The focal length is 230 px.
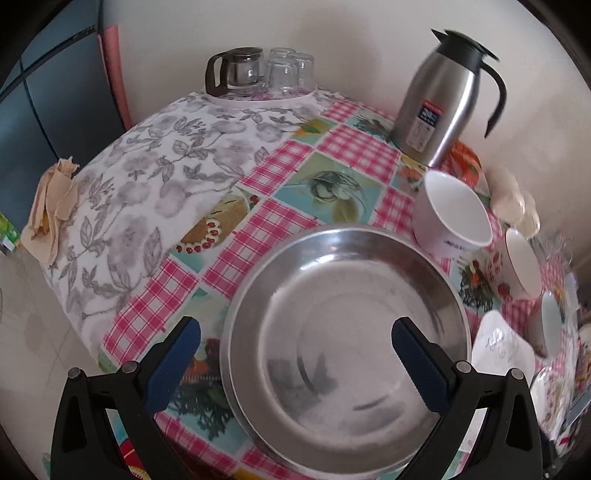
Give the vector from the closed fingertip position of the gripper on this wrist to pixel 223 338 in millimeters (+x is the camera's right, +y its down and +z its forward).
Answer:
(-51, 27, 20)

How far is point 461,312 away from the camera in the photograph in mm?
179

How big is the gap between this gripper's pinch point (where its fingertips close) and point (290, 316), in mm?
69

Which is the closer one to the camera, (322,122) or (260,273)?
(260,273)

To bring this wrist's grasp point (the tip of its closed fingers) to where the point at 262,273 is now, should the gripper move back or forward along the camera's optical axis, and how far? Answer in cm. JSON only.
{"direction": "forward", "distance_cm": 5.0}

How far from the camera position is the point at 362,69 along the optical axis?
39.8 cm

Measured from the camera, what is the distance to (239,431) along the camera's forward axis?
0.14m

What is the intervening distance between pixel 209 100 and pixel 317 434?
0.58 metres

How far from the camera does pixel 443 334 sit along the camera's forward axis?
18.8cm

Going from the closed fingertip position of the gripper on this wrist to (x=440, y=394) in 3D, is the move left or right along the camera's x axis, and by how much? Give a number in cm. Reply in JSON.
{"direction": "right", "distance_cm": 5.2}

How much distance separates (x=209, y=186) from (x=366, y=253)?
7.97 inches

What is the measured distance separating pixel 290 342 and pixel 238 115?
1.282 ft

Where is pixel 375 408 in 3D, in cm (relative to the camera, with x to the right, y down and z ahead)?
(7.3, 13.9, 15.9)

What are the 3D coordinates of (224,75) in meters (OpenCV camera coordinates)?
(-0.150, -0.380, 0.356)

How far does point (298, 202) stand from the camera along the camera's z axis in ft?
0.86

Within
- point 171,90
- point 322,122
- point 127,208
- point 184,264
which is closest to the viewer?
point 184,264

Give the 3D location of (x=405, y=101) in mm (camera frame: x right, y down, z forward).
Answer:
(198, -273, 302)

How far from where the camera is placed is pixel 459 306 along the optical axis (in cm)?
18.2

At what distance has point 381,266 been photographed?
226 millimetres

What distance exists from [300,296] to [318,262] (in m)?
0.04

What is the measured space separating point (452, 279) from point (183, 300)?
0.31 m

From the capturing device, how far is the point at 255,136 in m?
0.32

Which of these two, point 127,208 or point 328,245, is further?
point 127,208

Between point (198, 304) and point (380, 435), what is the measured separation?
0.21 metres

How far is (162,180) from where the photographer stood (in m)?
0.26

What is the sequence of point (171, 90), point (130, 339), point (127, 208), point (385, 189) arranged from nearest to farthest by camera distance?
1. point (130, 339)
2. point (127, 208)
3. point (385, 189)
4. point (171, 90)

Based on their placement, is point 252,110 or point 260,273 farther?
point 252,110
